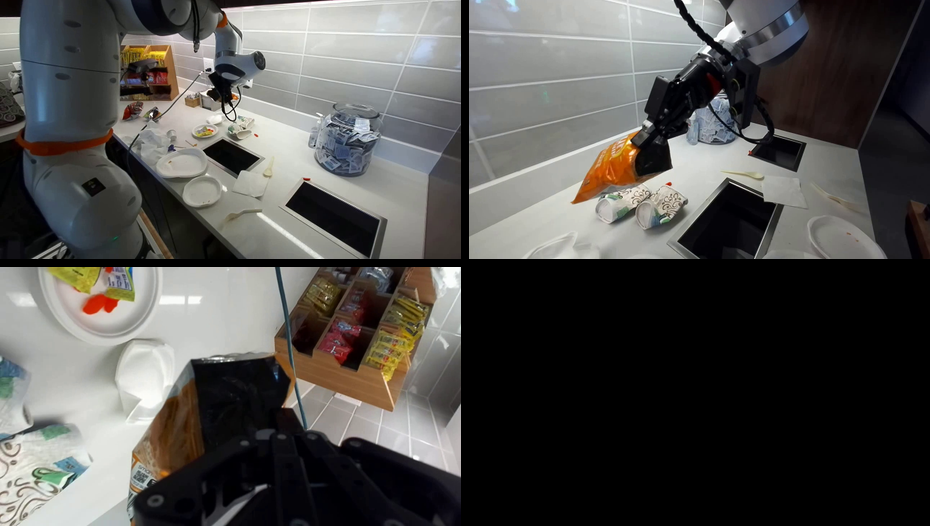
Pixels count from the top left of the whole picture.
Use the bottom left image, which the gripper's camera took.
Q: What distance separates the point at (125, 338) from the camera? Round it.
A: Roughly 34 cm from the viewpoint.
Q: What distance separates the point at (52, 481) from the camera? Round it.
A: Roughly 31 cm from the viewpoint.
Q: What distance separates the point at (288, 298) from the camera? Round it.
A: Roughly 80 cm from the viewpoint.
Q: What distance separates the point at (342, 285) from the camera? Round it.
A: Roughly 92 cm from the viewpoint.
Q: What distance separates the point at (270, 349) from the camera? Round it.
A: Roughly 85 cm from the viewpoint.
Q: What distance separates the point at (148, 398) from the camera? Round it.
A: Roughly 41 cm from the viewpoint.
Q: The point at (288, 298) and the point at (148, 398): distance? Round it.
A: Roughly 58 cm.
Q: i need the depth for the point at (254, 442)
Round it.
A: Roughly 12 cm.
